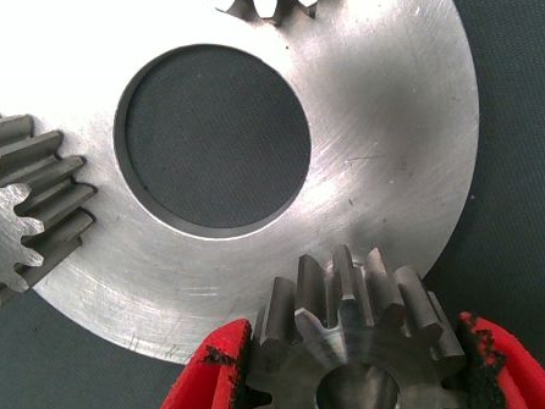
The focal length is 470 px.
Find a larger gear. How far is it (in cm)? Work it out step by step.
Pixel: (356, 346)
Opposite edges: (253, 358), (454, 373)
Apparent size = sqrt((454 - 253)**2 + (373 - 358)**2) = 202 px
Actual size ~ 3.6 cm
Distance from the camera = focal length * actual size / apparent size = 470 * 3.6 / 202 = 8.4 cm
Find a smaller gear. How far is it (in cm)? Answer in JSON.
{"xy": [0, 200], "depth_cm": 9.4}
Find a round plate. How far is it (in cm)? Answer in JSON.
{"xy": [69, 5], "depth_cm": 10.9}
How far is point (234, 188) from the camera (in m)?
0.128
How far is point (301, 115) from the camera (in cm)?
12.3
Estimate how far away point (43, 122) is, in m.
0.116
